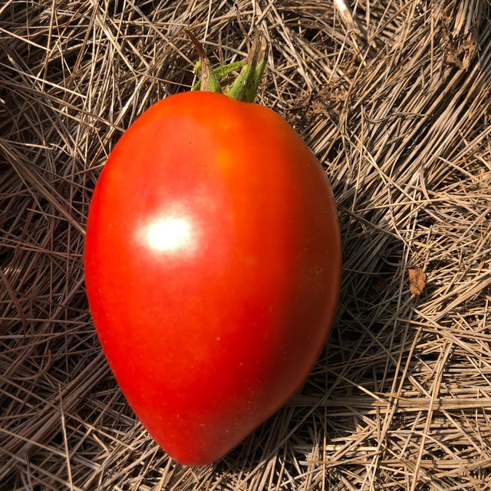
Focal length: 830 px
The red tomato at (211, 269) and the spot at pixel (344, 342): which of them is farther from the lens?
The spot at pixel (344, 342)

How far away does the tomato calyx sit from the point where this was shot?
24.2 cm

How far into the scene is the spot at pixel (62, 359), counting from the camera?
27.0 cm

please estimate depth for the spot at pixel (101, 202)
22.3 cm

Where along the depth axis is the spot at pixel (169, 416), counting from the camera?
21.8 cm

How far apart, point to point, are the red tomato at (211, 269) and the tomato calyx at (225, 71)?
6.7 cm

